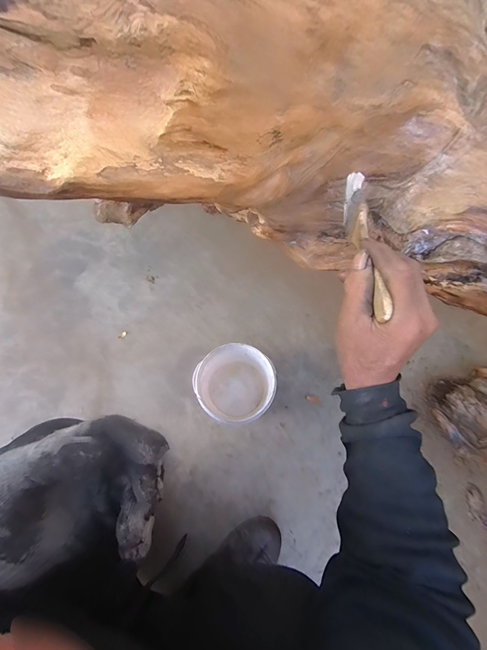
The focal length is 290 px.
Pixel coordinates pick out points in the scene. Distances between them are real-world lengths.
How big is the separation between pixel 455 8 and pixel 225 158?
26.7 cm

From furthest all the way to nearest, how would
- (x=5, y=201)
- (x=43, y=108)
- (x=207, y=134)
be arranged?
1. (x=5, y=201)
2. (x=207, y=134)
3. (x=43, y=108)

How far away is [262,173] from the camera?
0.298 metres

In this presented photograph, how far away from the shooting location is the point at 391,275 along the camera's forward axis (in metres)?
0.236

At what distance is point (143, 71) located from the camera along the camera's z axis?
0.176 metres

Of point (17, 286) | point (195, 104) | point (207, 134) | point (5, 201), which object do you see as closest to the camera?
point (195, 104)

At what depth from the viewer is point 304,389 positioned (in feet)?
2.393

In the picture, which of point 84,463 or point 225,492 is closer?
point 84,463

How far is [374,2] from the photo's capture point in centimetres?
23.8

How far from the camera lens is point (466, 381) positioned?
2.199 ft

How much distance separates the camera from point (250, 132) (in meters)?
0.244

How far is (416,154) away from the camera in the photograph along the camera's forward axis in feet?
1.058

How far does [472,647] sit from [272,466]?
0.474 metres

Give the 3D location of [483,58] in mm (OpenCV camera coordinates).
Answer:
(245, -272, 299)

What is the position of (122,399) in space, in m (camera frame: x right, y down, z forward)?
(-0.288, 0.178, 0.699)

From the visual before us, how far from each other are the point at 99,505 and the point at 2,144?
0.265 m

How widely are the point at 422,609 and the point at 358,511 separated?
0.258ft

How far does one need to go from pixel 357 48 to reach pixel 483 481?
0.908 metres

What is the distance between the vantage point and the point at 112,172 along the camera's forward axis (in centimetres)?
20.2

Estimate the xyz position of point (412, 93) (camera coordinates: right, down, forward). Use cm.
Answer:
(16.1, -22.1, 27.9)

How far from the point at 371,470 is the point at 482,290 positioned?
365mm

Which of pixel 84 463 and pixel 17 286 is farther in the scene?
pixel 17 286

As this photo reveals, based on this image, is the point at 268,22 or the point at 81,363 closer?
the point at 268,22
